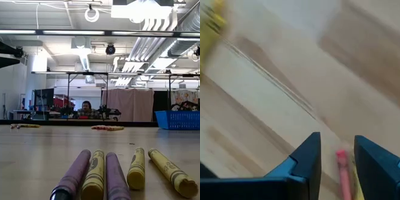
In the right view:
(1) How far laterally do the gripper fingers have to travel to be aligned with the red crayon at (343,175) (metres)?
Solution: 0.006 right
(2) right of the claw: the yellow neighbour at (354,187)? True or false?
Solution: True
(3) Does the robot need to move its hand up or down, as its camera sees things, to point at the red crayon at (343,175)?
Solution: down
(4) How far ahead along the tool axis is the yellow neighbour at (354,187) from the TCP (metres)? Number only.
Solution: 0.045
